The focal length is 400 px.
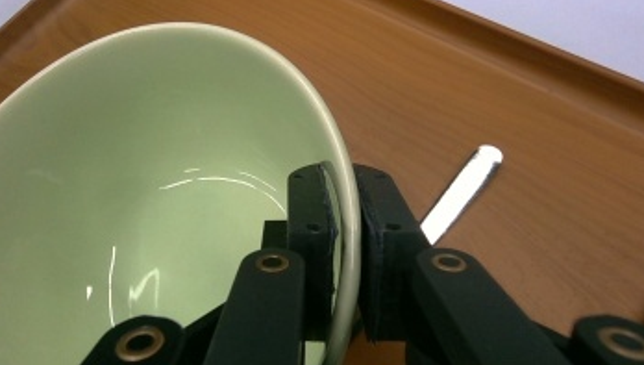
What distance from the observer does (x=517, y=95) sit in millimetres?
159

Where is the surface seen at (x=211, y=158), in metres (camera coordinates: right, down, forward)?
(-0.037, -0.008, 0.133)

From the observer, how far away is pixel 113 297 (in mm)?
131

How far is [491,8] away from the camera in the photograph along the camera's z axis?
181 mm

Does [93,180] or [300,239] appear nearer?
[300,239]

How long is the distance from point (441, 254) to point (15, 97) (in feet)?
0.332

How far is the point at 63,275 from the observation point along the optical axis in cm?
11.4

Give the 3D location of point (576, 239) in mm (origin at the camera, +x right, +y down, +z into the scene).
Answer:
(82, 19, 135)

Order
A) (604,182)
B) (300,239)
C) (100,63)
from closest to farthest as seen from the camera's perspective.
(300,239)
(100,63)
(604,182)

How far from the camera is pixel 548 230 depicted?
138mm

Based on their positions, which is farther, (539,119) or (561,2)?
(561,2)

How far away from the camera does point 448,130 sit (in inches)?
6.27

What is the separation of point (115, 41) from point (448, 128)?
120 millimetres

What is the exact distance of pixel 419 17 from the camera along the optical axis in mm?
181

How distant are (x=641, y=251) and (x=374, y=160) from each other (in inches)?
3.52

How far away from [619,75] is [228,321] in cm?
15.7

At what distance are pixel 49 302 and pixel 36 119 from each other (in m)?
0.051

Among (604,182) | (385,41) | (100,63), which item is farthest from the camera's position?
(385,41)

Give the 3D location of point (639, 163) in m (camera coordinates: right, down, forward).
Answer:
(0.107, -0.006, 0.140)

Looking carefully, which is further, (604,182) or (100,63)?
(604,182)

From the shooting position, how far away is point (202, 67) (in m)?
0.096

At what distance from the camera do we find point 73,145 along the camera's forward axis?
0.107 m
